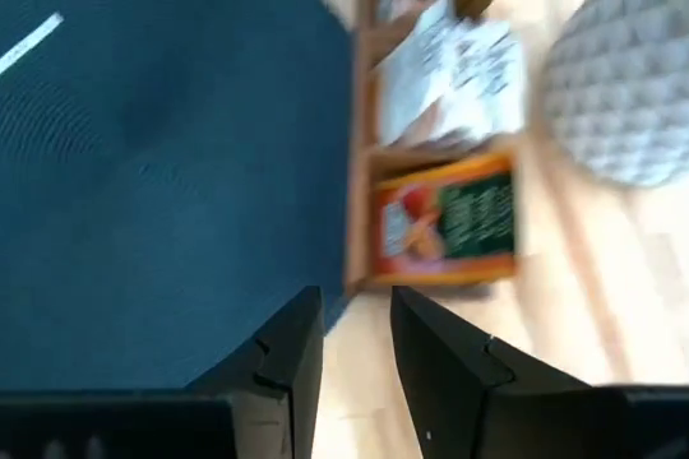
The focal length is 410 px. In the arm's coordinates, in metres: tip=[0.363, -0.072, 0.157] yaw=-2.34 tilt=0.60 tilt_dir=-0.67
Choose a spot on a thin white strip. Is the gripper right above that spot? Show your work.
Thin white strip: pixel (9, 58)
Spot straight below the gripper: (357, 319)
Gap right in the picture ≈ -0.257 m
Gap up in the picture ≈ 0.192 m
Picture right, in the arm's axes = (cos(yaw), sin(yaw)) = (cos(-2.34), sin(-2.34)) = (-0.696, -0.718)
Picture up, in the arm's axes = (-sin(yaw), cos(yaw)) = (0.718, -0.696)
Move = gap right * picture right + gap up * picture up = -0.257 * (-0.696, -0.718) + 0.192 * (0.718, -0.696) = (0.317, 0.051) m
Target = tip + move = (0.363, -0.072) + (0.317, 0.051) = (0.680, -0.021) m
Length of the move = sqrt(0.317^2 + 0.051^2) = 0.321 m
Lined up (within 0.02 m)? 0.321 >= 0.02, so no
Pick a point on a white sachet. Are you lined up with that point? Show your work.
White sachet: pixel (451, 64)
Spot straight below the gripper: (357, 319)
Gap right in the picture ≈ 0.053 m
Gap up in the picture ≈ 0.135 m
Picture right, in the arm's axes = (cos(yaw), sin(yaw)) = (cos(-2.34), sin(-2.34)) = (-0.696, -0.718)
Picture up, in the arm's axes = (-sin(yaw), cos(yaw)) = (0.718, -0.696)
Move = gap right * picture right + gap up * picture up = 0.053 * (-0.696, -0.718) + 0.135 * (0.718, -0.696) = (0.060, -0.132) m
Target = tip + move = (0.363, -0.072) + (0.060, -0.132) = (0.423, -0.204) m
Length of the move = sqrt(0.060^2 + (-0.132)^2) = 0.145 m
Lined up (within 0.02 m)? 0.145 >= 0.02, so no
